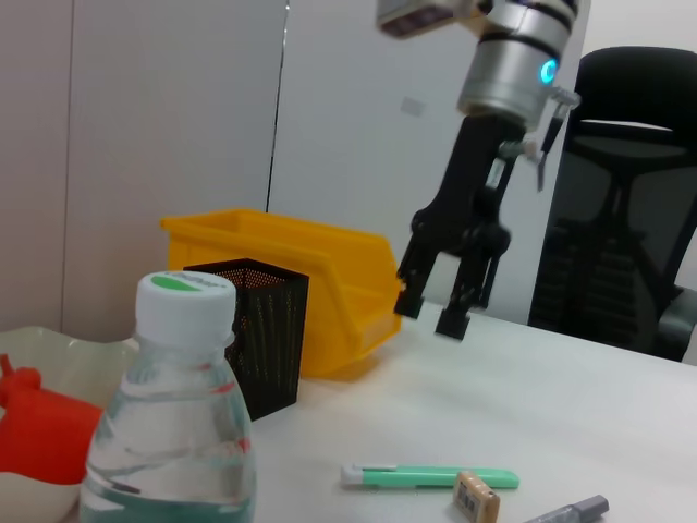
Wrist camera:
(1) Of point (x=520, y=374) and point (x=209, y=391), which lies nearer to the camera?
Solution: point (x=209, y=391)
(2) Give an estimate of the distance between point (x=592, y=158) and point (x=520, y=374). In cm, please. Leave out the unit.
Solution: 119.7
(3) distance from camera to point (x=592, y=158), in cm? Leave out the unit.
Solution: 171.7
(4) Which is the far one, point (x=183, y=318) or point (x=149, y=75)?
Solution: point (x=149, y=75)
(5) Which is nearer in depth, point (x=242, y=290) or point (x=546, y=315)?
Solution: point (x=242, y=290)
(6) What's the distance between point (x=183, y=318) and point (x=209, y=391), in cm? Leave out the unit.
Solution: 3.0
